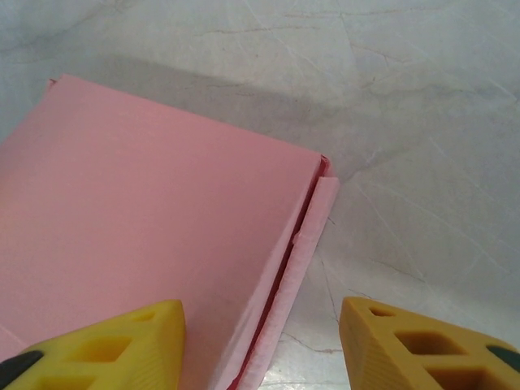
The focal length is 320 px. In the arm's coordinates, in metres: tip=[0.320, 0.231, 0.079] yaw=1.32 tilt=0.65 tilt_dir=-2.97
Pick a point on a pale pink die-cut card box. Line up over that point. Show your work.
Pale pink die-cut card box: pixel (140, 202)
Spot straight below the gripper: (282, 299)
Error right in the image ≈ -0.053 m
Error up in the image ≈ 0.037 m
Image right, in the arm's axes = (cos(yaw), sin(yaw)) = (cos(1.32), sin(1.32)) = (0.248, 0.969)
Image up, in the arm's axes = (-sin(yaw), cos(yaw)) = (-0.969, 0.248)
Move = error right × image right + error up × image up = -0.053 × (0.248, 0.969) + 0.037 × (-0.969, 0.248) = (-0.049, -0.042) m
Target = tip + move = (0.320, 0.231) + (-0.049, -0.042) = (0.271, 0.189) m
Length of the move = √((-0.049)² + (-0.042)²) = 0.065 m
Lined up before moving (within 0.02 m)? 0.065 ≥ 0.02, so no
